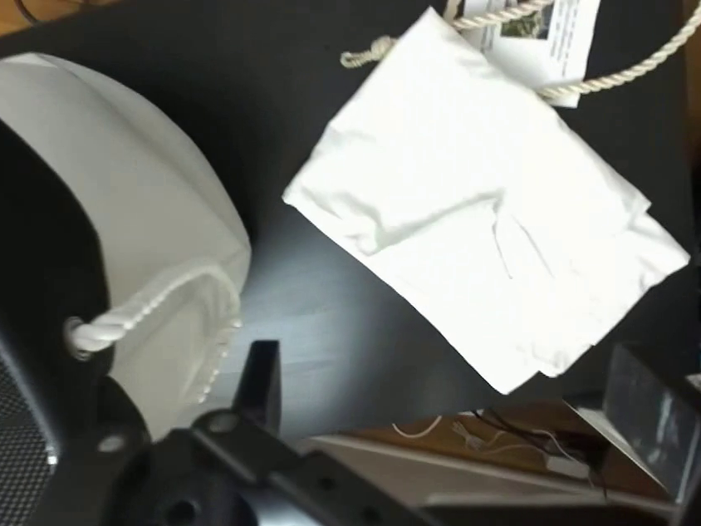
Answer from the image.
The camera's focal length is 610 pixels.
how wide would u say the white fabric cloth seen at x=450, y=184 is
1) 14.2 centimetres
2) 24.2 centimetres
2
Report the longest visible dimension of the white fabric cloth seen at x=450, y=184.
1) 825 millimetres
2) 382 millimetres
2
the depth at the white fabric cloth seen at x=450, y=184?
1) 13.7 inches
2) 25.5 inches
2
